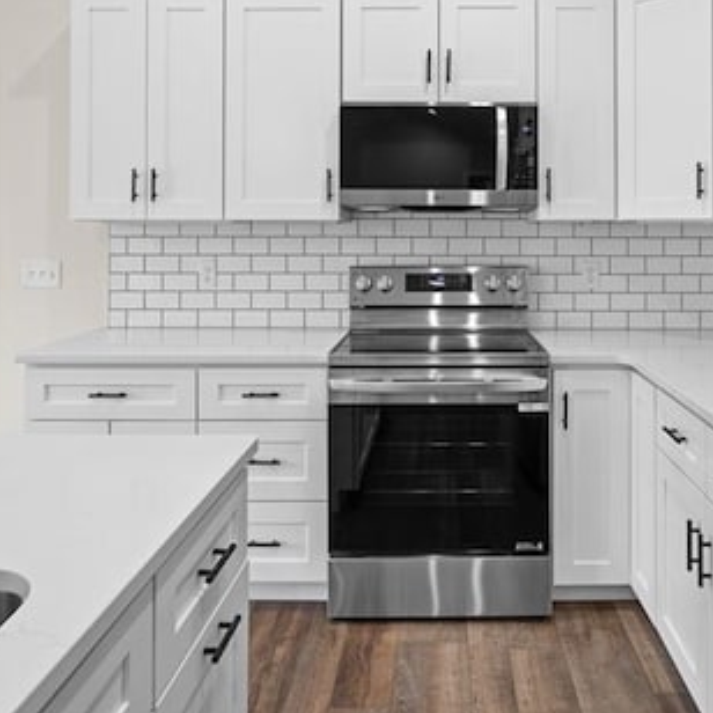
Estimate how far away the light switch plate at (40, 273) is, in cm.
389.5
